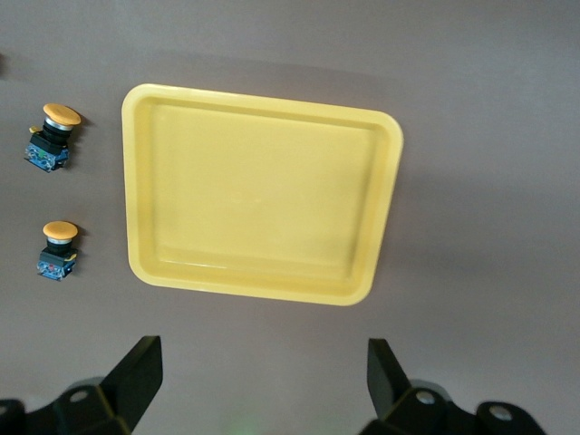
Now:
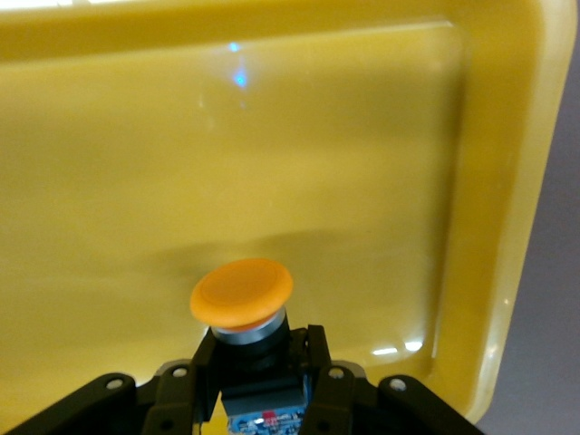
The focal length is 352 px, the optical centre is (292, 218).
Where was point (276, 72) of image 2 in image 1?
[312, 131]
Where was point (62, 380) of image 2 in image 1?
[194, 233]
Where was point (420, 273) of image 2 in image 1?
[353, 221]
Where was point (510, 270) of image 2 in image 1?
[382, 219]
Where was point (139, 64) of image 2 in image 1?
[269, 119]
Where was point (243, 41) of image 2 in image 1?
[304, 119]
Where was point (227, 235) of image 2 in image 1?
[280, 185]
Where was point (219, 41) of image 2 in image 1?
[296, 118]
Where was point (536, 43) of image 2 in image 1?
[392, 141]
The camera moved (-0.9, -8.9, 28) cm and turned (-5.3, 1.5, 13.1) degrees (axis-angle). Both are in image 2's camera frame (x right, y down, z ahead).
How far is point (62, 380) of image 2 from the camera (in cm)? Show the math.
In image 1: (194, 233)
Lens distortion: small
With the camera's turn undone = (194, 233) rotated by (5.3, -1.5, -13.1) degrees = (187, 224)
Shift in y = 224 − 380 = -156 px
Pixels from centre = 224 − 218 = 6 px
Depth = (focal length × move down − pixels from centre × move ahead) / shift = (352 × (-8.9) − 6 × 28) / (-156) = (-3132.8 − 168) / (-156) = -3300.8 / (-156) = 21.2 cm
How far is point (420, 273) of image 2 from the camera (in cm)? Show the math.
In image 1: (353, 221)
Lens distortion: small
With the camera's turn undone = (353, 221) rotated by (5.3, -1.5, -13.1) degrees = (339, 176)
Shift in y = 176 − 273 = -97 px
Pixels from centre = 176 − 218 = -42 px
Depth = (focal length × move down − pixels from centre × move ahead) / shift = (352 × (-8.9) − (-42) × 28) / (-97) = (-3132.8 − (-1176)) / (-97) = -1956.8 / (-97) = 20.2 cm
